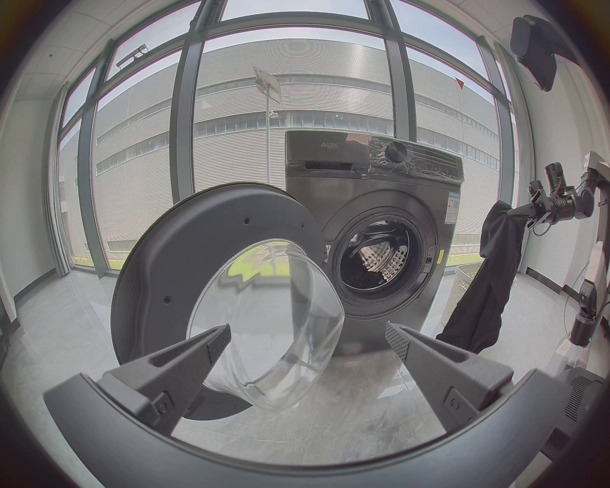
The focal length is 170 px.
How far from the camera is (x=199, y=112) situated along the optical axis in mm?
841

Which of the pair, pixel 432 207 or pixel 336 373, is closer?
pixel 432 207

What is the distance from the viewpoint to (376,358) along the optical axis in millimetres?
615

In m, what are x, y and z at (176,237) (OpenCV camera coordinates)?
(-0.124, -0.006, 0.136)

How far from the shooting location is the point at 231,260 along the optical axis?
19.4 cm

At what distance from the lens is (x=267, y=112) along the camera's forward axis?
0.86 m

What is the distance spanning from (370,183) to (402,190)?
0.339 ft

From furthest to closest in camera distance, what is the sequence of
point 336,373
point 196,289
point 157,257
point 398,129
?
point 398,129
point 336,373
point 196,289
point 157,257

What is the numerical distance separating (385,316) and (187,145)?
148.1 cm

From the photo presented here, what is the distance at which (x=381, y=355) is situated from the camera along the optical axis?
0.62 metres

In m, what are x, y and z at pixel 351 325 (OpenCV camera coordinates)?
(0.178, 0.307, 0.567)

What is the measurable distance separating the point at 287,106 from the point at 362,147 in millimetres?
843

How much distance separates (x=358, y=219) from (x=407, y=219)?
163 mm

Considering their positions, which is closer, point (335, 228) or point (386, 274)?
point (335, 228)

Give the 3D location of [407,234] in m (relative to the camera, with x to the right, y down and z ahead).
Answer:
(0.343, -0.032, 0.492)

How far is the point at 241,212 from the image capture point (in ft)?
0.64

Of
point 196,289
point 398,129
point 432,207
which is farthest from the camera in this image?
point 398,129

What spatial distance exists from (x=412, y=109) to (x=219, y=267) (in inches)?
52.30

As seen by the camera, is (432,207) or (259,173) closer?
(432,207)

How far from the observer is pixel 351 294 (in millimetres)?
533

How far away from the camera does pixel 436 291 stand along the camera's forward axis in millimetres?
550

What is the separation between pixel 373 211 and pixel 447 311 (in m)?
0.81

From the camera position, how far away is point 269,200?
230 mm
